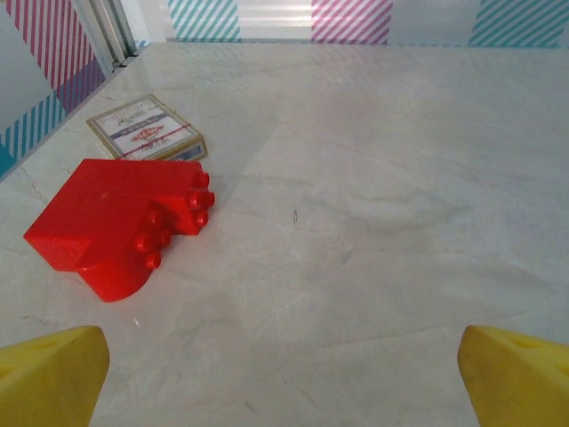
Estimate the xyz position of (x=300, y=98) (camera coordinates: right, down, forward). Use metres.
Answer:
(0.018, -0.103, 0.309)

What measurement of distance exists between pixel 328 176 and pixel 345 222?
42mm

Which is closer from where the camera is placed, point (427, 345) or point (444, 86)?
point (427, 345)

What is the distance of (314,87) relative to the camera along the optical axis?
32.0 centimetres

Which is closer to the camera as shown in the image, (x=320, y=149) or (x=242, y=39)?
(x=320, y=149)

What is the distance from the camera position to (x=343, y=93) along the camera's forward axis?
309 mm

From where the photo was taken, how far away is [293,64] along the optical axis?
35.7 cm

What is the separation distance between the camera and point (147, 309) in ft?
0.58

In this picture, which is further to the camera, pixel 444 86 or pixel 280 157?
pixel 444 86

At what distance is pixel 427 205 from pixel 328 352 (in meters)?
0.11

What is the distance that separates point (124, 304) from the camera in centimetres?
18.0

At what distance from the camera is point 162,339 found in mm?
166

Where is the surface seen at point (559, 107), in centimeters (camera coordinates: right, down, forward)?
(22.3, -8.6, 27.5)

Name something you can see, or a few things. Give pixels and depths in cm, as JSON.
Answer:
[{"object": "block", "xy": [107, 221], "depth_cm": 17.6}]

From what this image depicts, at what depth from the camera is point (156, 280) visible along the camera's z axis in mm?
188

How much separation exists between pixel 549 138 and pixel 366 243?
0.562 ft

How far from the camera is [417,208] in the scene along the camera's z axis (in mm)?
212

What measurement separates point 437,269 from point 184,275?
0.442ft
